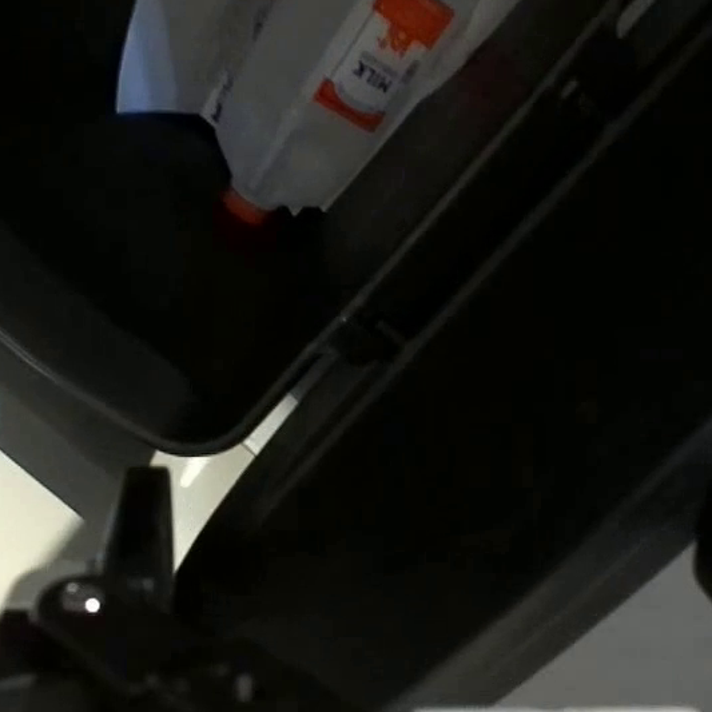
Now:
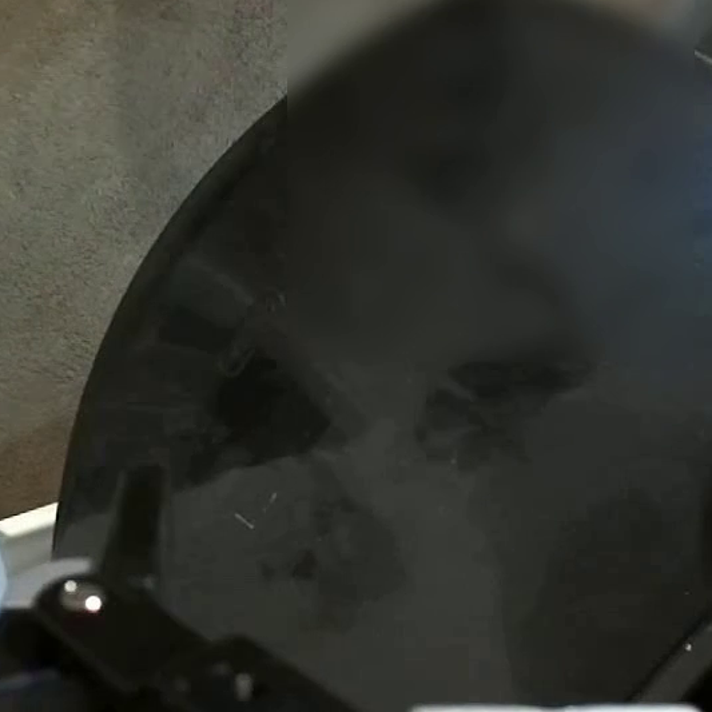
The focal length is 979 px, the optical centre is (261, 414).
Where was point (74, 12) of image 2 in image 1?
out of view
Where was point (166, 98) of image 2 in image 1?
out of view
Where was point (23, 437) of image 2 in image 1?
out of view
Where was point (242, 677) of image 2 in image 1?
on the gripper
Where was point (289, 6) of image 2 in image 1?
out of view
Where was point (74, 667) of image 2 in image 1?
on the gripper
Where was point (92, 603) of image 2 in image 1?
on the gripper
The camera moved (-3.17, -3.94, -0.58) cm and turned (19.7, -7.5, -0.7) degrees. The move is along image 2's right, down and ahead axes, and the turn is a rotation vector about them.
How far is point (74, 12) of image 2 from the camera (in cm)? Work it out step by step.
Match in image 1: out of view, so can't triangulate
Depth ≈ 110.7 cm
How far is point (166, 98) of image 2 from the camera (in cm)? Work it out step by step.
Match in image 1: out of view, so can't triangulate
Depth ≈ 108.3 cm
